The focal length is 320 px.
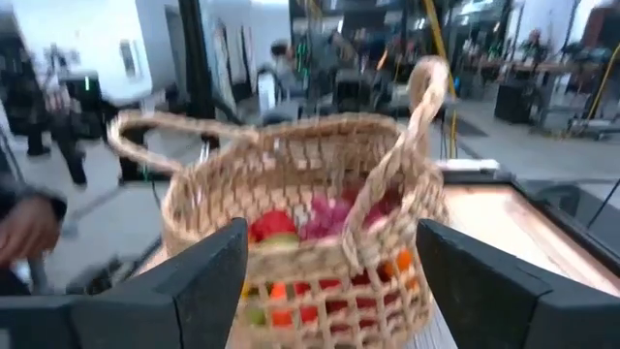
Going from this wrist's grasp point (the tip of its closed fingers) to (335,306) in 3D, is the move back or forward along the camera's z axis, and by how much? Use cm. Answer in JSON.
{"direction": "forward", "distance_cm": 12.2}

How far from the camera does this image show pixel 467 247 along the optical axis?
81 mm

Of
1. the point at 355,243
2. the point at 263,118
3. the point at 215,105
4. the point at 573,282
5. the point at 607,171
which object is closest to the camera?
the point at 573,282

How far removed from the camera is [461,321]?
8.2 centimetres

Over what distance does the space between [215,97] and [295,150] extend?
0.366 metres

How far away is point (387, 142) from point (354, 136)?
46 millimetres

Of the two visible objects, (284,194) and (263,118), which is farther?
(263,118)

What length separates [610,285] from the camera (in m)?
0.424

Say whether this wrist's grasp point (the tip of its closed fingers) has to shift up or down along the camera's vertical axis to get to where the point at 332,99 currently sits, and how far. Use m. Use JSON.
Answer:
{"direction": "up", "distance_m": 0.160}

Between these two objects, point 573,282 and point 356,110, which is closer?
point 573,282

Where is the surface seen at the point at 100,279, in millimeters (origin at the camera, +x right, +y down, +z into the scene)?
(-289, 144, 432)

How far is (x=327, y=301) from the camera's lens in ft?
0.751

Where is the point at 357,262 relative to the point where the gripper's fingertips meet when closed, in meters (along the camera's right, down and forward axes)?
(0.022, 0.037, 0.093)

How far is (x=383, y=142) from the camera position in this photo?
0.429 metres

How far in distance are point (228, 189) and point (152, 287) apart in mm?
395

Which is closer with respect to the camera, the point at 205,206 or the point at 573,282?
the point at 573,282

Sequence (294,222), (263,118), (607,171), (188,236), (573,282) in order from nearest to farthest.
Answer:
(573,282) < (188,236) < (294,222) < (263,118) < (607,171)

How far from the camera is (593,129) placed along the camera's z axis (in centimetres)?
380.2

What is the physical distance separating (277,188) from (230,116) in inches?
12.70

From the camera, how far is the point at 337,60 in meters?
0.605

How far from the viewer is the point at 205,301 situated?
0.070 m

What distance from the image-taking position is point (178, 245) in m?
0.239

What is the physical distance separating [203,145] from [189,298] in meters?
0.754

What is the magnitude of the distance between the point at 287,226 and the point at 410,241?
0.270 meters

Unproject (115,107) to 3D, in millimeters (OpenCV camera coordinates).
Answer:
(-474, -170, 767)

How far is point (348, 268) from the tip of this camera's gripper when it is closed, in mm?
105

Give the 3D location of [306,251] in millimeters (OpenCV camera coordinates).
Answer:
(-1, 48, 202)
